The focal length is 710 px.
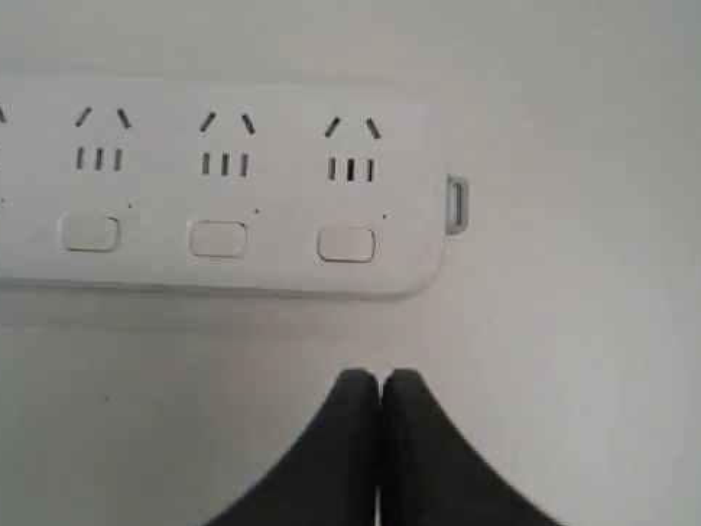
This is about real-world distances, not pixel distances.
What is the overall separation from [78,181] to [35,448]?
101mm

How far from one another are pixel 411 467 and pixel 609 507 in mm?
196

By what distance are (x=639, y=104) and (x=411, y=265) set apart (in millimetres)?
114

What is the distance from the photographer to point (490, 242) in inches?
10.46

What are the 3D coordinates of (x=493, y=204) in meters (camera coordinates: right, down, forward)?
(0.054, -0.022, 0.268)

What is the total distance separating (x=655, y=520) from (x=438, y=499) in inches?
8.20

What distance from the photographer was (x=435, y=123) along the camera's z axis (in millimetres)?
245

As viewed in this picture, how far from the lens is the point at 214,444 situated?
0.863 ft

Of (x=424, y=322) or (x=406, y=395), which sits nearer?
(x=406, y=395)

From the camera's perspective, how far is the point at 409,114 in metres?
0.245

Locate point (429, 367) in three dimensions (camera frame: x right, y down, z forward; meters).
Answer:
(0.029, 0.039, 0.261)

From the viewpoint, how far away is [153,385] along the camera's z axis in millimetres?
267

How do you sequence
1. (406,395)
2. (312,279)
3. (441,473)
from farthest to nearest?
(312,279) → (406,395) → (441,473)

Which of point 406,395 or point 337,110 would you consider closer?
point 406,395

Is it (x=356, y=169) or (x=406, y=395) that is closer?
(x=406, y=395)

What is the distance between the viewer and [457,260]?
10.45 inches

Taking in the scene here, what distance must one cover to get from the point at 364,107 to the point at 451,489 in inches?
7.30

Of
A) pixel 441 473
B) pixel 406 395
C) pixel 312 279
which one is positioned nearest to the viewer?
pixel 441 473

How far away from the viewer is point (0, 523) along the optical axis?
26.5cm

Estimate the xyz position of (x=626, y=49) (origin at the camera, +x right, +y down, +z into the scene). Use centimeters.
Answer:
(10.6, -8.2, 27.3)

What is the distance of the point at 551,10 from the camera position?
277 mm

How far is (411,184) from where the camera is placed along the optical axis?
0.238m

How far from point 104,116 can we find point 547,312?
6.79 inches
